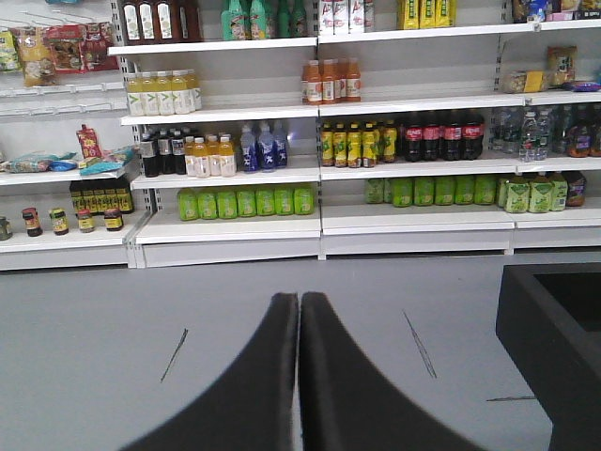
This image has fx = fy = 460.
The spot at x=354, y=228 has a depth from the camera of 2.2 m.
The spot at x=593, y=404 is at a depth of 0.4 m.
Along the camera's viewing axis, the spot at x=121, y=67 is 2.3 m out.
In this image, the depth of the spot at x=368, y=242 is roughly 2.2 m.
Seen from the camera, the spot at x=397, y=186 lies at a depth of 2.3 m.
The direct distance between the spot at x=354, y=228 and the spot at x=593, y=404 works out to 1.8 m.
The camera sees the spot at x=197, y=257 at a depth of 2.2 m.
